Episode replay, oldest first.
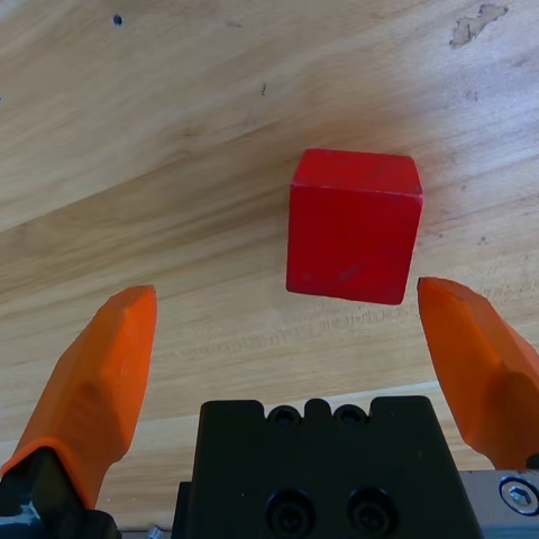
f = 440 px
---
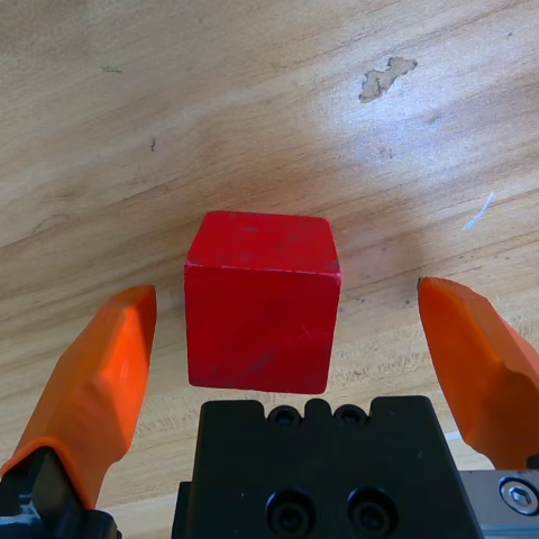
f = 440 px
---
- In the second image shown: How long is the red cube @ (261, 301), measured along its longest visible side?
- 5.3 cm.
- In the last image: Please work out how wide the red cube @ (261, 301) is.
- 3.8 cm.
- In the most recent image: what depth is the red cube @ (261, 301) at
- 10.9 cm.
